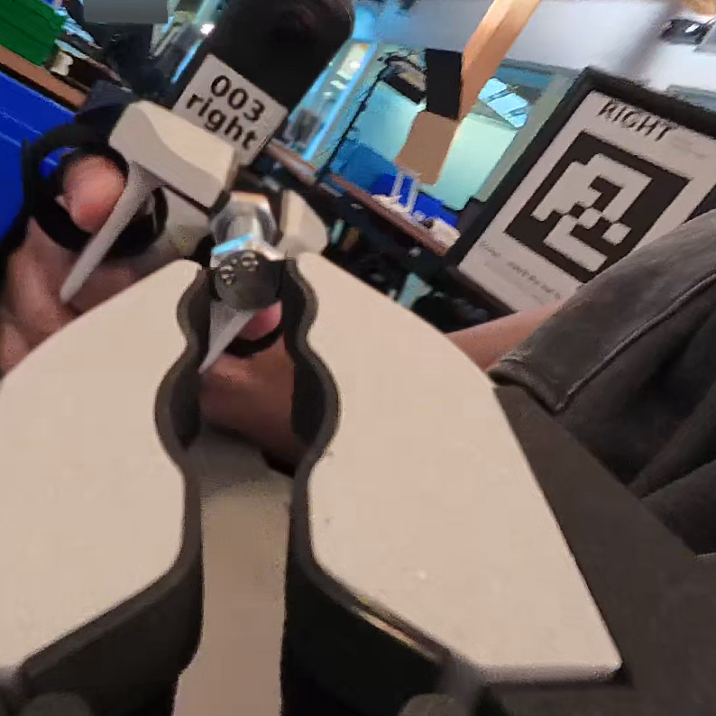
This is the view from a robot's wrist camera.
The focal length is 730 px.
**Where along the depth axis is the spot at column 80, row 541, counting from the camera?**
2.8 inches

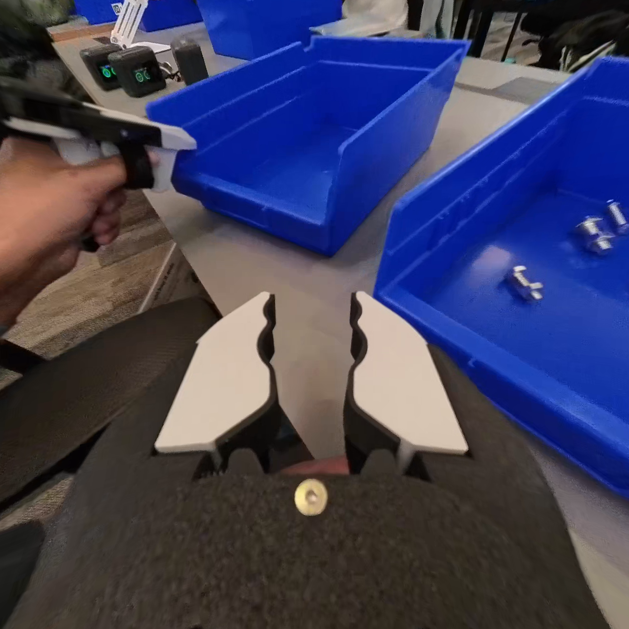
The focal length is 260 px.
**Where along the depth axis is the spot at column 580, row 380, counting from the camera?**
6.7 inches

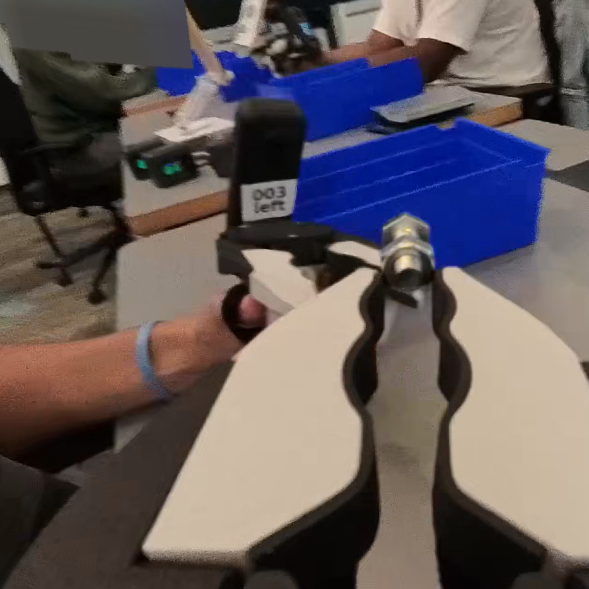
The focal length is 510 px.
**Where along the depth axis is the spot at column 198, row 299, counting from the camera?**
24.6 inches

